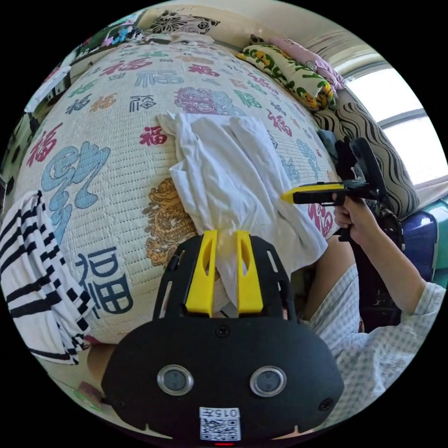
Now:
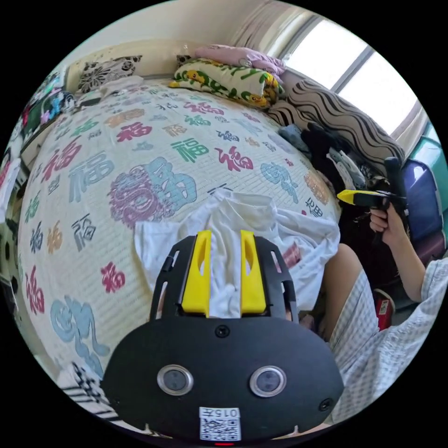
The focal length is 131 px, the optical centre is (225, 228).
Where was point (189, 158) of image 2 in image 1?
[246, 103]
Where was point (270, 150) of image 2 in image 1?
[307, 136]
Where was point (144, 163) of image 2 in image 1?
[211, 90]
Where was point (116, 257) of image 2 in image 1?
[165, 125]
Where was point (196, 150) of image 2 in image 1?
[252, 102]
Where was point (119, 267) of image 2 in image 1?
[164, 132]
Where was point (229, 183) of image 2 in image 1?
[271, 132]
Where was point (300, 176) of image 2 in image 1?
[324, 167]
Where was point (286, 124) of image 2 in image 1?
[326, 129]
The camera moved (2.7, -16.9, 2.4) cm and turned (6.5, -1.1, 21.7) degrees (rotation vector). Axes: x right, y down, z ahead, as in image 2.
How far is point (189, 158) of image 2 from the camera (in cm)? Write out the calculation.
In image 1: (246, 103)
Lens distortion: too large to triangulate
Depth by eye ≈ 32.1 cm
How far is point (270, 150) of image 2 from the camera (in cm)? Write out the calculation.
In image 1: (307, 136)
Lens distortion: too large to triangulate
Depth by eye ≈ 49.7 cm
